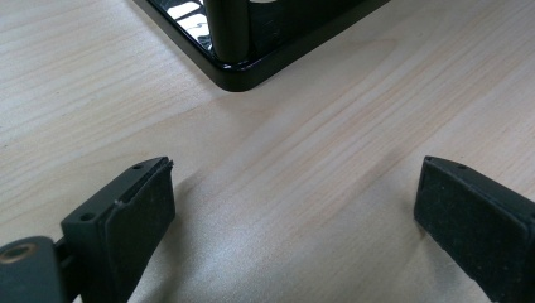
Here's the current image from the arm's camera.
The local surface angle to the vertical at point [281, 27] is 87°.
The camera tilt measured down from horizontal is 63°.
